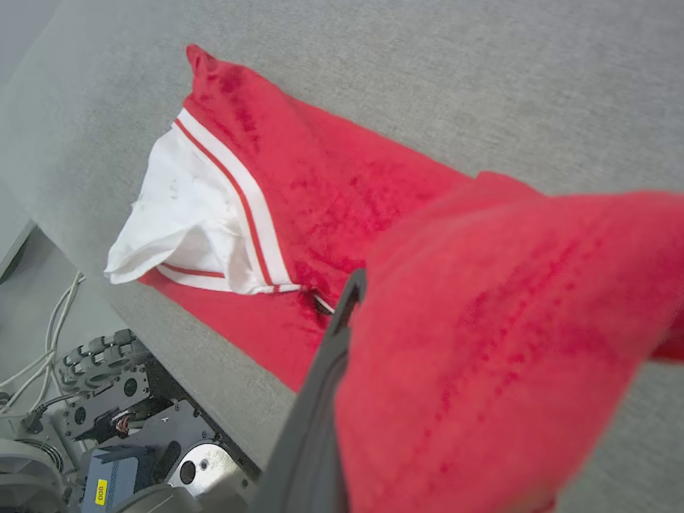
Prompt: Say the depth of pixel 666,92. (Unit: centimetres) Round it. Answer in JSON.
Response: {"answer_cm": 17}

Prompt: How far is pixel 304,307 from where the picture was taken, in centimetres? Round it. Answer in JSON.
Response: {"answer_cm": 21}

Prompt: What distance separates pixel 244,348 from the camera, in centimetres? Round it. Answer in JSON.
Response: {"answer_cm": 24}

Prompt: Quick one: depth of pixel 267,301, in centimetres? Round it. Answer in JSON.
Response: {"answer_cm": 23}

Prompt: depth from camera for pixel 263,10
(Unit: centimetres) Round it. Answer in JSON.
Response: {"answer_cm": 32}

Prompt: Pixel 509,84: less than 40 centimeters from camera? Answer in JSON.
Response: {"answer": true}

